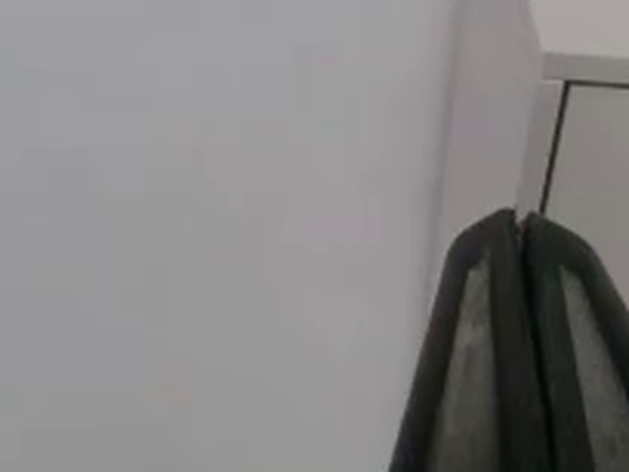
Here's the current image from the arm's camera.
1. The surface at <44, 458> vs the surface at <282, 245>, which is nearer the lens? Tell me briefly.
The surface at <282, 245> is the nearer one.
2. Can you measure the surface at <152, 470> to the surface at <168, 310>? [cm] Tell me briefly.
Just about 19.7 cm.
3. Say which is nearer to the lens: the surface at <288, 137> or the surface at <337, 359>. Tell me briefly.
The surface at <288, 137>, I think.
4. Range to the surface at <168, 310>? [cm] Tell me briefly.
Depth: 81.8 cm.
